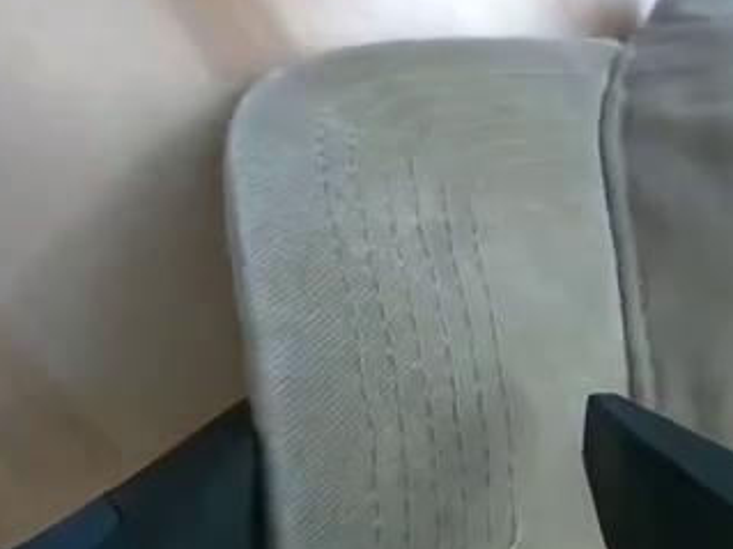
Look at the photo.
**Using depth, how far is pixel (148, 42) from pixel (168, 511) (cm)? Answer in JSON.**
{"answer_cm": 8.0}

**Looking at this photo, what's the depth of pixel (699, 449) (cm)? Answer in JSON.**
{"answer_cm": 8.6}

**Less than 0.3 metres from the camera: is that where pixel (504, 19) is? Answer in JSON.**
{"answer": true}

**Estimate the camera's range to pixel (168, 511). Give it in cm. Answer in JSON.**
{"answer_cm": 7.0}

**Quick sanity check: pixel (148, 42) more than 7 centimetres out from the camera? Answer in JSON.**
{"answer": true}

